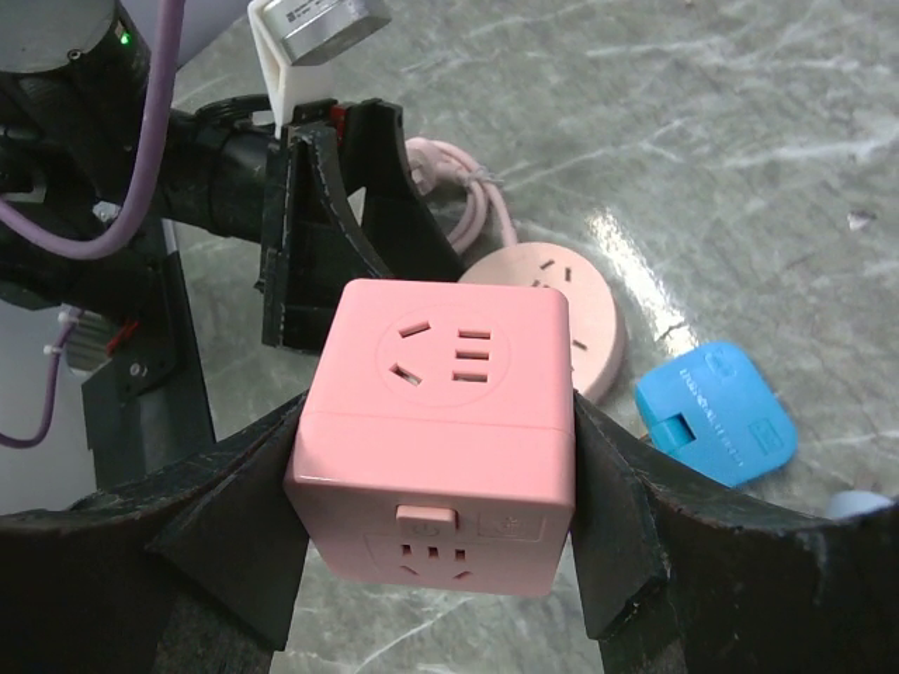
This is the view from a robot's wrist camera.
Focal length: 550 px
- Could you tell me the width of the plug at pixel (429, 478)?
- The plug at pixel (429, 478) measures 57 mm across.
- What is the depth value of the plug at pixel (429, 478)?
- The distance between the lens and the plug at pixel (429, 478) is 106 mm.
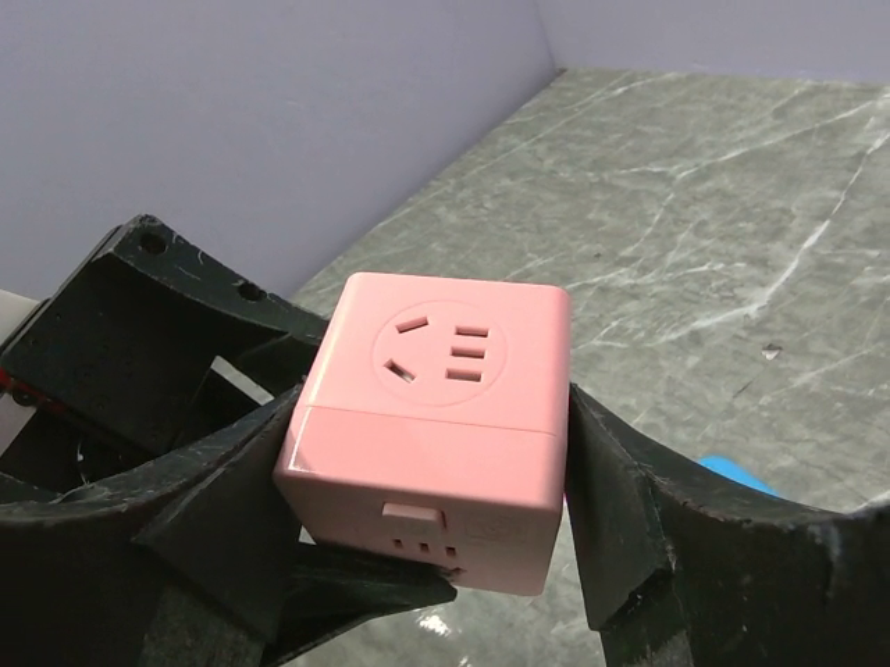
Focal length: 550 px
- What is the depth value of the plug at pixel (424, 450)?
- The distance between the lens and the plug at pixel (424, 450) is 109 mm.
